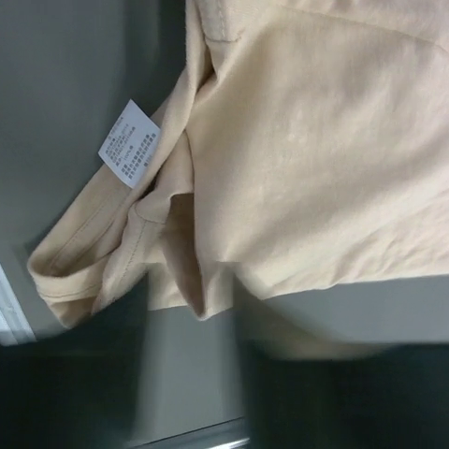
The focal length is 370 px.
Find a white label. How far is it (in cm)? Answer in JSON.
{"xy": [127, 150], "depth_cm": 16.5}
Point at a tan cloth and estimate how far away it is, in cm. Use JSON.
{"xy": [316, 164], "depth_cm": 18.7}
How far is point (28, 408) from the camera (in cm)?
4.7
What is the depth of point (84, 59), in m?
0.155
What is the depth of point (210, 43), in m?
0.141
